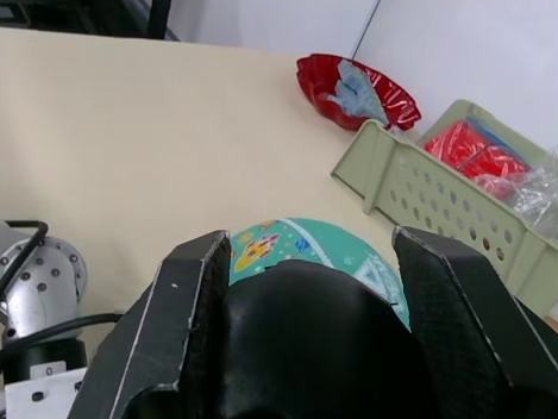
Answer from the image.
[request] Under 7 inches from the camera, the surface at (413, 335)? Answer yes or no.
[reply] yes
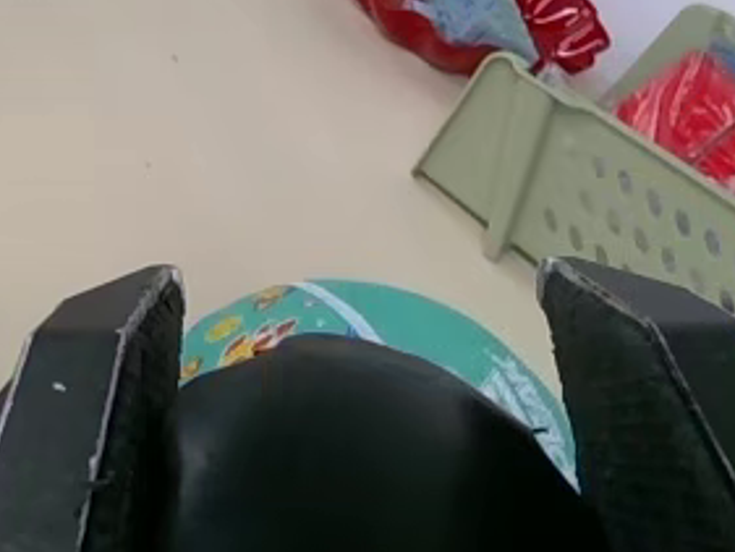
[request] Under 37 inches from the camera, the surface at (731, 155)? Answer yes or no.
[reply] yes
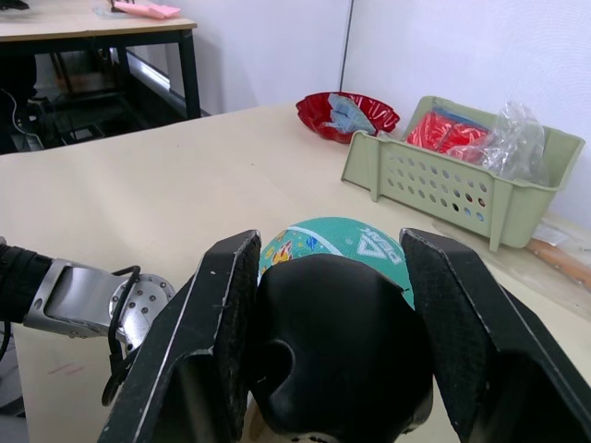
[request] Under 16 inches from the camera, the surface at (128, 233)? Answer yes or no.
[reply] no
